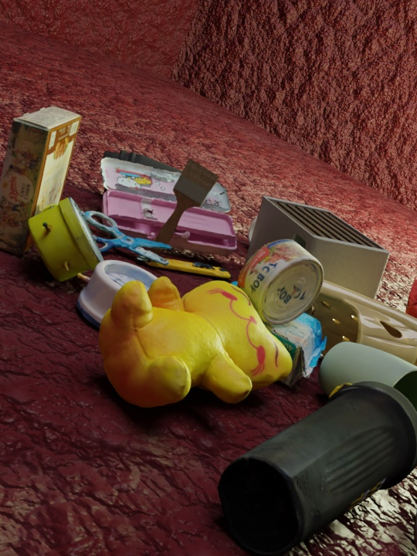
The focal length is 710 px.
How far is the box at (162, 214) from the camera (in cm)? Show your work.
Edge pixels: (102, 212), (225, 212)
Real size across the line of sight ≈ 18.2 cm
Apparent size = 225 - 102 = 123 px
Depth = focal length × real size / apparent size = 710 × 18.2 / 123 = 105.1 cm
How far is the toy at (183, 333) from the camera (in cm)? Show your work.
Edge pixels: (99, 349), (286, 349)
Real size across the line of sight ≈ 17.2 cm
Apparent size = 286 - 99 = 187 px
Depth = focal length × real size / apparent size = 710 × 17.2 / 187 = 65.3 cm
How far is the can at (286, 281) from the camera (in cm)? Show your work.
Edge pixels: (259, 315), (316, 258)
Real size across the line of sight ≈ 8.5 cm
Apparent size = √((316 - 259)² + (315 - 258)²) = 81 px
Depth = focal length × real size / apparent size = 710 × 8.5 / 81 = 74.5 cm
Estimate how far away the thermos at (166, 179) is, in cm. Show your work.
Edge pixels: (101, 166), (226, 192)
Real size across the line of sight ≈ 20.6 cm
Apparent size = √((226 - 101)² + (192 - 166)²) = 128 px
Depth = focal length × real size / apparent size = 710 × 20.6 / 128 = 114.3 cm
